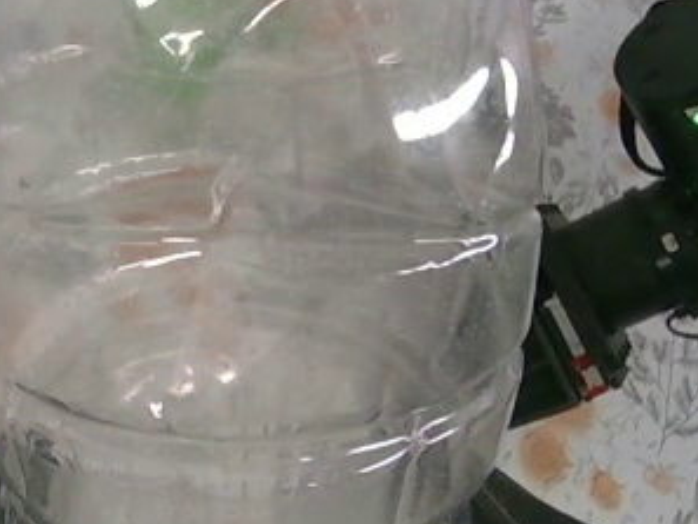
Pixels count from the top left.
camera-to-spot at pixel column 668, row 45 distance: 38.3 cm
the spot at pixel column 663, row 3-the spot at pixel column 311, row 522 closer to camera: The spot at pixel column 311, row 522
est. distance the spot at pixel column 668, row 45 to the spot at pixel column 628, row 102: 2.5 cm
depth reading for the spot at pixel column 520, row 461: 50.4 cm
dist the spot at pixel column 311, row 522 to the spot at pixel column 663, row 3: 35.2 cm
